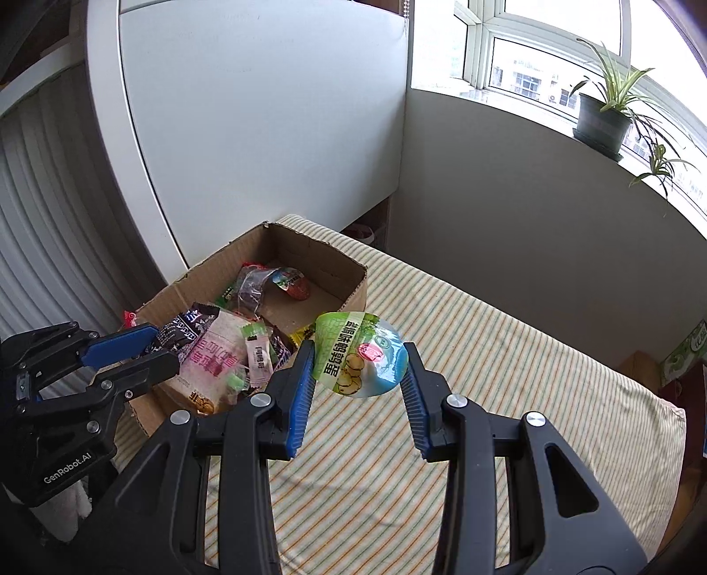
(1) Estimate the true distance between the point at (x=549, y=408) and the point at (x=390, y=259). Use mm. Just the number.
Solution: 285
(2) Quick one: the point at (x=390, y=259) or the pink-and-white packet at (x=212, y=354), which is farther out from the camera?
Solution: point at (x=390, y=259)
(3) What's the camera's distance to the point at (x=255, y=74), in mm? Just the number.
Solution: 276
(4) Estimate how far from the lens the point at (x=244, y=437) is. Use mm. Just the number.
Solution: 62
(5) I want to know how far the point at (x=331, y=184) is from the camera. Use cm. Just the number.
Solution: 53.7
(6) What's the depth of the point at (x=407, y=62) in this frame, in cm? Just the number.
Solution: 51.5
